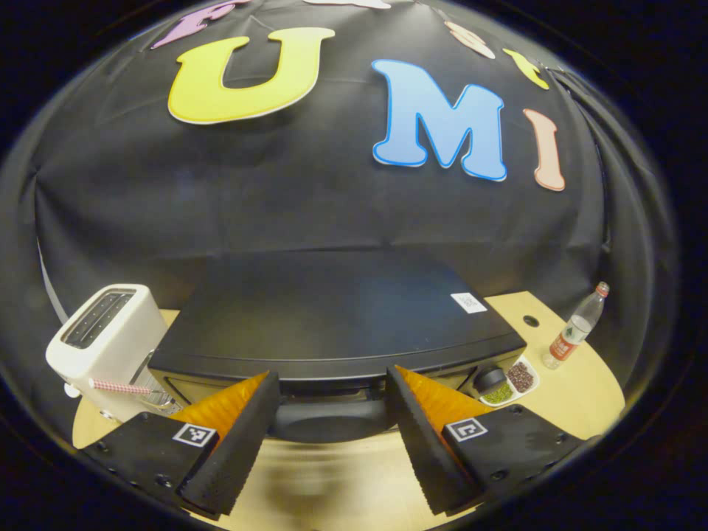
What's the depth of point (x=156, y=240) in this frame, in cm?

Roughly 34.8 cm from the viewpoint.

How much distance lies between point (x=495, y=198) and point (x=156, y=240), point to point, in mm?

Around 756 mm, point to point.

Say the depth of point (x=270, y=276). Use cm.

Estimated at 26.4 cm.

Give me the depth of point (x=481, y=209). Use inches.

It's 18.8 in away.

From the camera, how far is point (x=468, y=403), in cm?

I'd estimate 8.7 cm.

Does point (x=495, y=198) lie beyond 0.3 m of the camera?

Yes

